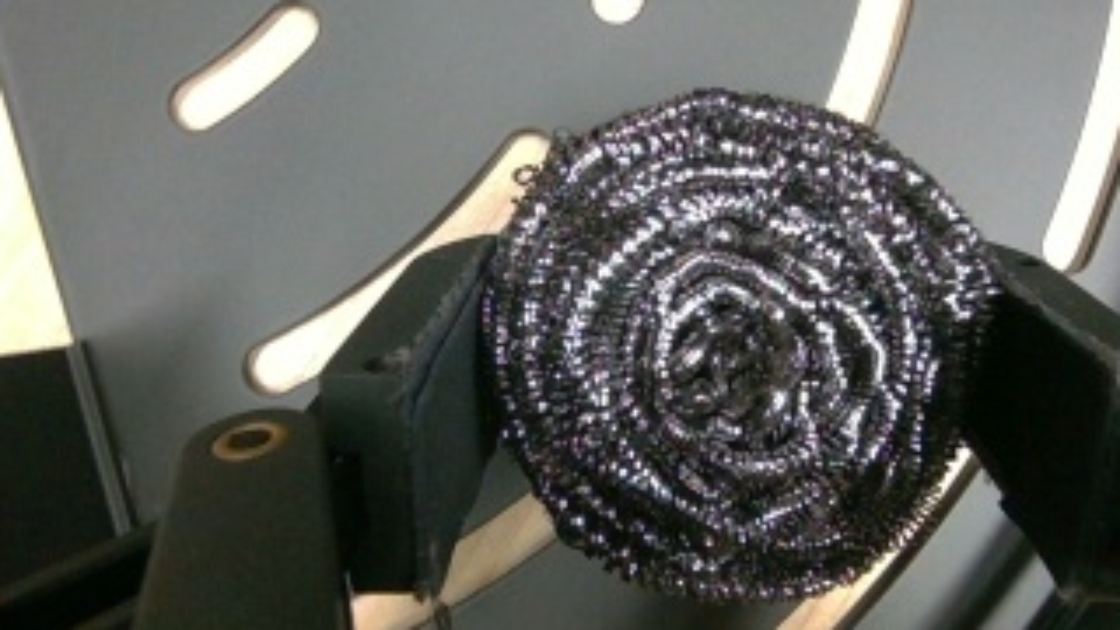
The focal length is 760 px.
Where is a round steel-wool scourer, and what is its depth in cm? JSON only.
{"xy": [740, 295], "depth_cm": 7.7}
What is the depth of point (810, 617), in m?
0.117
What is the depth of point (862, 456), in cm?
8.0
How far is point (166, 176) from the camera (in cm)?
11.5
